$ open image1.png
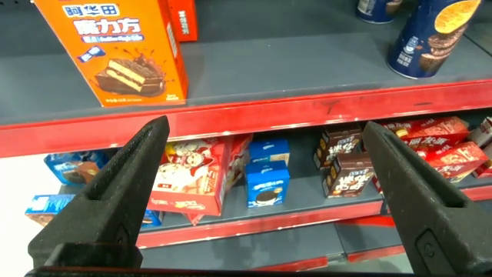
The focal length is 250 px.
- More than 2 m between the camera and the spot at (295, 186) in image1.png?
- No
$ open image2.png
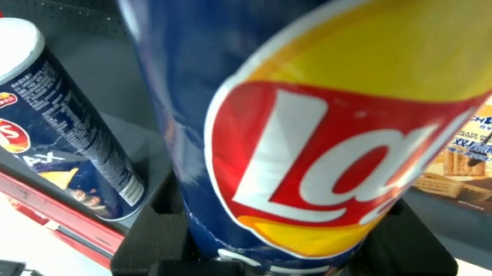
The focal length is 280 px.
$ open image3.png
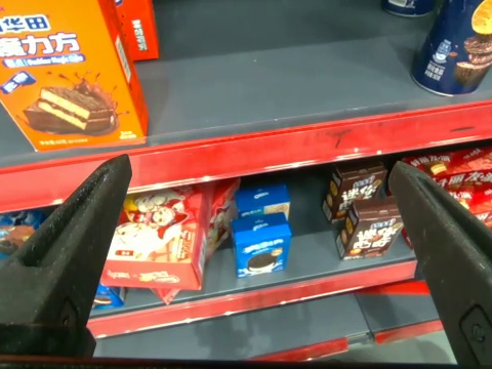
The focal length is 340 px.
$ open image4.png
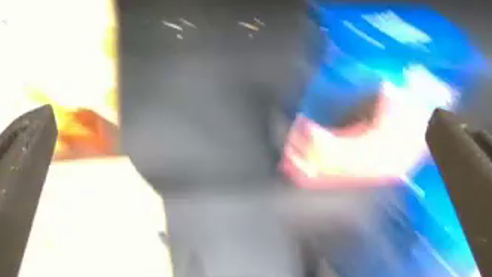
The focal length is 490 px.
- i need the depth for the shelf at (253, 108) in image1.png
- The shelf at (253, 108) in image1.png sits about 0.309 m away.
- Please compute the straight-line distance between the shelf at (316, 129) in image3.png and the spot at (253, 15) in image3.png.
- It comes to 0.230 m.
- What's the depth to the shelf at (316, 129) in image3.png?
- Depth: 0.318 m.
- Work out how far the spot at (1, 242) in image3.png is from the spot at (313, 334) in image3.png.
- The distance is about 0.853 m.
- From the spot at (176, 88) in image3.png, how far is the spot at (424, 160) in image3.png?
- Around 0.536 m, point to point.
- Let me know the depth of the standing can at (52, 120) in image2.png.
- Looks like 0.199 m.
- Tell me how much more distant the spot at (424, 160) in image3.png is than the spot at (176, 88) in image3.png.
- Estimated 0.324 m.
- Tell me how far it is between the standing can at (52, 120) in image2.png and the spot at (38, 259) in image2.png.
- That's roughly 1.299 m.
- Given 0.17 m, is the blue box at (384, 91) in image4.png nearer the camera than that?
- No
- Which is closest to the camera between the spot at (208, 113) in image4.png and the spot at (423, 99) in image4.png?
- The spot at (423, 99) in image4.png, it seems.
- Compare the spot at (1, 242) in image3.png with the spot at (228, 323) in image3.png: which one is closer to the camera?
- The spot at (1, 242) in image3.png is in front.
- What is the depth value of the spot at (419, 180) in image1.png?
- Depth: 0.089 m.
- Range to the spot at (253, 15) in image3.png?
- I'd estimate 0.454 m.
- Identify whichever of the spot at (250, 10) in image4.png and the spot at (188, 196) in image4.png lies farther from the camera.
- The spot at (250, 10) in image4.png.
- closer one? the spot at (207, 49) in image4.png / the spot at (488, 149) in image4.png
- The closer one is the spot at (488, 149) in image4.png.
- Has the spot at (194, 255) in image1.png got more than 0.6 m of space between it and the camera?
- Yes
